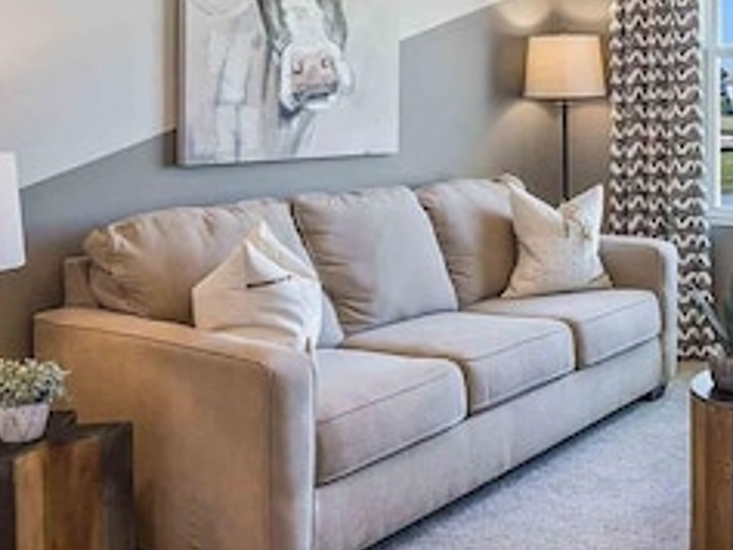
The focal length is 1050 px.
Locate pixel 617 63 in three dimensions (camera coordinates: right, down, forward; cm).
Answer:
(116, -99, 474)

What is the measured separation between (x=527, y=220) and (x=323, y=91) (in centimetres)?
92

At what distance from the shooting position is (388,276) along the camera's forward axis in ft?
12.0

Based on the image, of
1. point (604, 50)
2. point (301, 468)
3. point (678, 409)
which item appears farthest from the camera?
point (604, 50)

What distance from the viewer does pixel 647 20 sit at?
15.1 ft

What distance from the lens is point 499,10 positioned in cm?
477

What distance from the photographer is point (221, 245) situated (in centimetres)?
329

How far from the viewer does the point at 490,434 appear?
3201mm

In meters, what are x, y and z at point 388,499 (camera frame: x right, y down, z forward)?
(0.07, 0.58, 2.87)

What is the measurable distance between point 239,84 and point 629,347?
5.48 feet

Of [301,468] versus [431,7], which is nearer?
[301,468]

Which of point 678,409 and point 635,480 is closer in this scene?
point 635,480

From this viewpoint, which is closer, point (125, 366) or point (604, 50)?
point (125, 366)

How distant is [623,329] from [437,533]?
112cm

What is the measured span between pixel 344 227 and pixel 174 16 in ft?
2.84

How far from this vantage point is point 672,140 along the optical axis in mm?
4598

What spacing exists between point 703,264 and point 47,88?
2812mm

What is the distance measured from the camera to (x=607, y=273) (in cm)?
411

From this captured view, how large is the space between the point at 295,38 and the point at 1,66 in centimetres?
105

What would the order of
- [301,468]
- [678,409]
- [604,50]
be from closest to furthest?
[301,468]
[678,409]
[604,50]

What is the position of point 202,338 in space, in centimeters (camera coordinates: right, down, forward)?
(-38, 15, 271)

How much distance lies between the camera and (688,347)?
15.5ft

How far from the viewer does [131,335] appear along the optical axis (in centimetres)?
288
